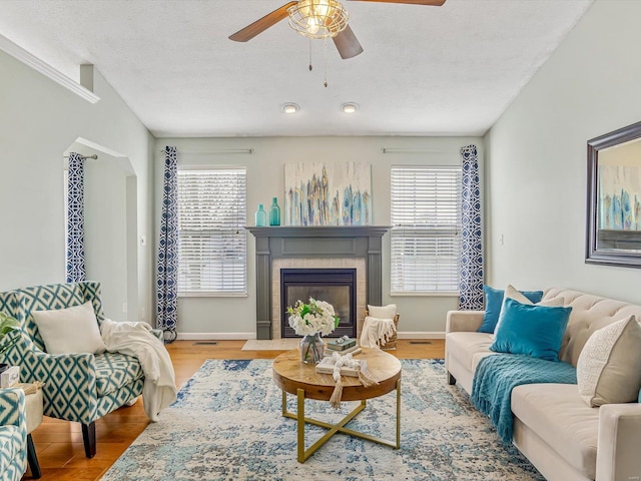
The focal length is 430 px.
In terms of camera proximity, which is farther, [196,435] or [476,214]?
[476,214]

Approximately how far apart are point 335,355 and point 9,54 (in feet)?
9.91

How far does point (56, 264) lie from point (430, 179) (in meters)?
4.21

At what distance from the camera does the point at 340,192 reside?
5.37 metres

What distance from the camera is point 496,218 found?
16.9 ft

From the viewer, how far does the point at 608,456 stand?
1665 millimetres

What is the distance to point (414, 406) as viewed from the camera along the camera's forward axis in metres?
3.29

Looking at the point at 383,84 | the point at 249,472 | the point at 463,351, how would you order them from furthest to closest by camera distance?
the point at 383,84
the point at 463,351
the point at 249,472

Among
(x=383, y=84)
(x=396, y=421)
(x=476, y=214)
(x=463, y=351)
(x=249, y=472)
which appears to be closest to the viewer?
(x=249, y=472)

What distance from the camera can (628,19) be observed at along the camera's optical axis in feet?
9.29

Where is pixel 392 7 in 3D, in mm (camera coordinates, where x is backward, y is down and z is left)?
(-3260, -1770, -544)

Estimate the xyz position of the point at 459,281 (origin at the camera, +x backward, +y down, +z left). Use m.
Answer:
(-5.48, 0.52, -1.77)

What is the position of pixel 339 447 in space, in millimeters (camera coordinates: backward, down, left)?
(-2646, 1276, -114)

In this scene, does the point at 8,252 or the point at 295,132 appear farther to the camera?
the point at 295,132

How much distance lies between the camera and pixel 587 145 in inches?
129

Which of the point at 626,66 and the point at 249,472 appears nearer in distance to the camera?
the point at 249,472

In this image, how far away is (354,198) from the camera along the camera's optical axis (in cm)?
538

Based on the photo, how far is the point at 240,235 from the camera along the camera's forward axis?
551cm

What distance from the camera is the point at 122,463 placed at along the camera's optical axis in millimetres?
2496

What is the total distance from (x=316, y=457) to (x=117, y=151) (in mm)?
3622

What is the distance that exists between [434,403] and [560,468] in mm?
1366

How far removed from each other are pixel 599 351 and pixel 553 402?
344mm

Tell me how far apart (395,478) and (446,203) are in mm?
3860
